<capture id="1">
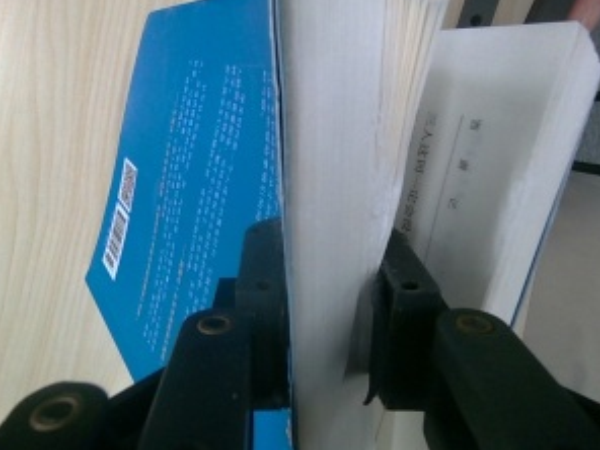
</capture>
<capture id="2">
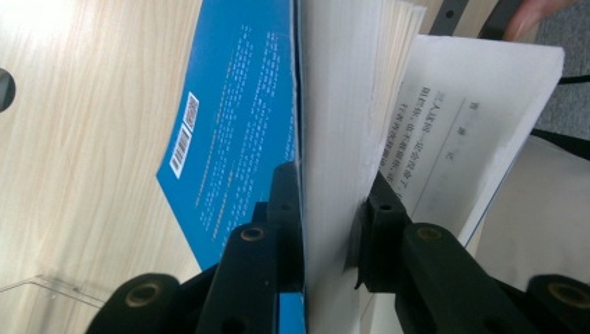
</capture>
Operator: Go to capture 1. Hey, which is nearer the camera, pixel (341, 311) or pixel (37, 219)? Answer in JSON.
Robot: {"value": "pixel (341, 311)"}
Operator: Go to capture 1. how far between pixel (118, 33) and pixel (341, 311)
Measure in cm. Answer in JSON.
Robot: {"value_cm": 30.2}
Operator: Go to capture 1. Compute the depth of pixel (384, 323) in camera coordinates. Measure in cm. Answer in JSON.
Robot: {"value_cm": 8.3}
